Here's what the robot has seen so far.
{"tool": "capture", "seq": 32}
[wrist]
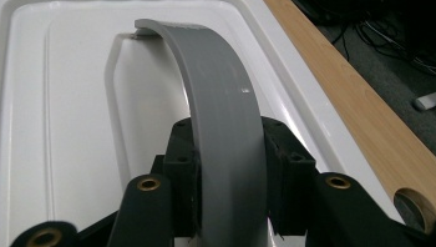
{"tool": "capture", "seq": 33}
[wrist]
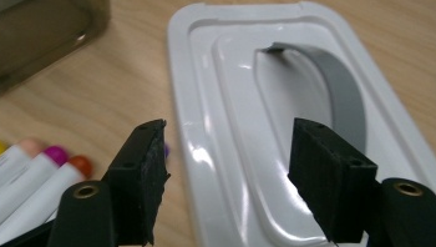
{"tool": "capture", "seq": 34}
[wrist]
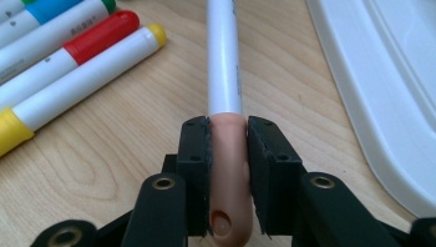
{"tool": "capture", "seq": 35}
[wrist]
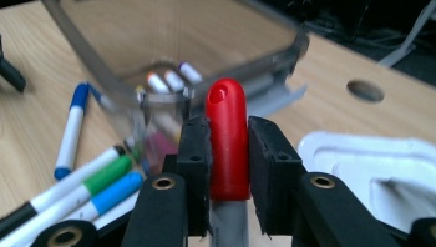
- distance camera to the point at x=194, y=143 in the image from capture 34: 8.1 centimetres
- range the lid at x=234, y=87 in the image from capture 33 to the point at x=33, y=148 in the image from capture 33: 13.3 centimetres
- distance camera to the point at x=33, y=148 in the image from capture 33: 15.1 centimetres
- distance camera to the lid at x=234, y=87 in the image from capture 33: 19.7 centimetres
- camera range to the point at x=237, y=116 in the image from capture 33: 18.4 centimetres
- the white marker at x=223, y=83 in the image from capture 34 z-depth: 11.1 centimetres
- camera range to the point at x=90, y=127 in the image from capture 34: 13.8 centimetres
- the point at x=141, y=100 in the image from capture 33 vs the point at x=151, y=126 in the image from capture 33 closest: the point at x=151, y=126 in the image from capture 33
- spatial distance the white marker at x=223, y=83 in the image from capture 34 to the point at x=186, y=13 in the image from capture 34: 9.5 centimetres
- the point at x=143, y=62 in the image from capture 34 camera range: 16.0 centimetres
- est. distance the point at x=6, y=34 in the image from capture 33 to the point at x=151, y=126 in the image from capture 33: 12.2 centimetres
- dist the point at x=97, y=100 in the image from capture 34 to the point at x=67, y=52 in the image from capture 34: 3.0 centimetres
